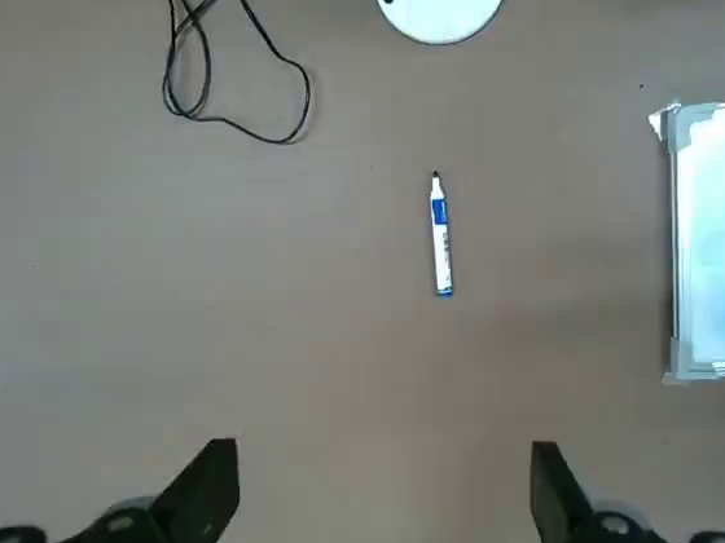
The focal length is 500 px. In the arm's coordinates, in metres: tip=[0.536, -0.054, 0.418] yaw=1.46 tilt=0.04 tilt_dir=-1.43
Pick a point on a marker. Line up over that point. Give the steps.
Marker: pixel (435, 198)
Going straight down, the gripper lands at: (427, 281)
Gap right in the image ≈ 0.011 m
Gap up in the image ≈ 0.092 m
Image right, in the arm's axes = (cos(yaw), sin(yaw)) = (cos(1.46), sin(1.46)) = (0.111, 0.994)
Image up, in the arm's axes = (-sin(yaw), cos(yaw)) = (-0.994, 0.111)
Move = gap right · image right + gap up · image up = 0.011 · (0.111, 0.994) + 0.092 · (-0.994, 0.111) = (-0.090, 0.021) m
Target = tip + move = (0.536, -0.054) + (-0.090, 0.021) = (0.446, -0.033) m
Length of the move = √((-0.090)² + 0.021²) = 0.092 m
Lined up before moving (within 0.02 m)? 0.092 ≥ 0.02, so no
